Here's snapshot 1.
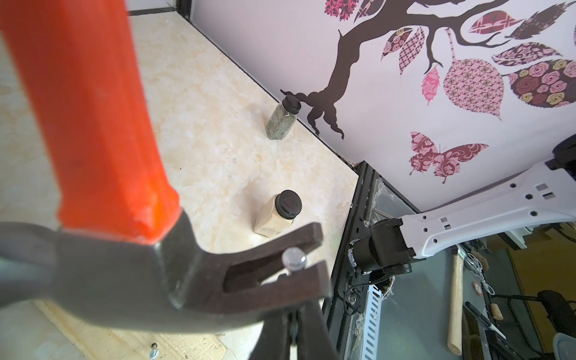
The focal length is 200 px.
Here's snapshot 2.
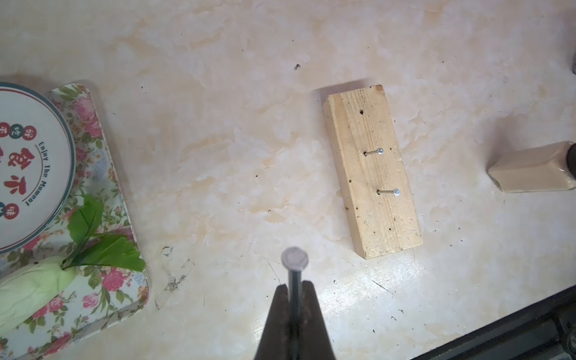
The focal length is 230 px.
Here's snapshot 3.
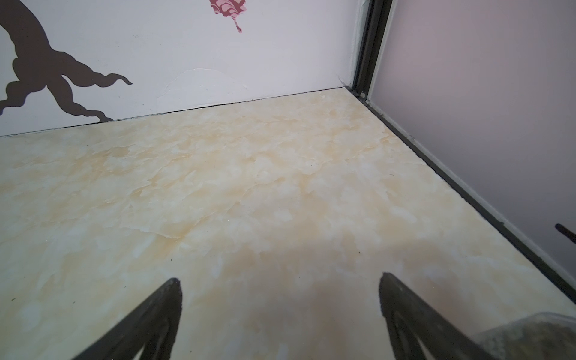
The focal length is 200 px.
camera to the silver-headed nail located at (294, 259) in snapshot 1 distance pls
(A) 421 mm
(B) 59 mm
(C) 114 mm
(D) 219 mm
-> B
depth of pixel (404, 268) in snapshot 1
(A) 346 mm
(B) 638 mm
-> A
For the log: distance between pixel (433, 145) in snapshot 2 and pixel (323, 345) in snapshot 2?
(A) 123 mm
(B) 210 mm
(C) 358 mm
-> C
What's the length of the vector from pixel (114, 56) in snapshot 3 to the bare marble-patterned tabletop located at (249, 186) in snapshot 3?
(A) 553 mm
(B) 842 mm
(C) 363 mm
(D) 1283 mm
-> C
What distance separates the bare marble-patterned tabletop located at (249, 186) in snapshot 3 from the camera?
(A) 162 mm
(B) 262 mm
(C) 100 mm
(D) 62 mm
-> B
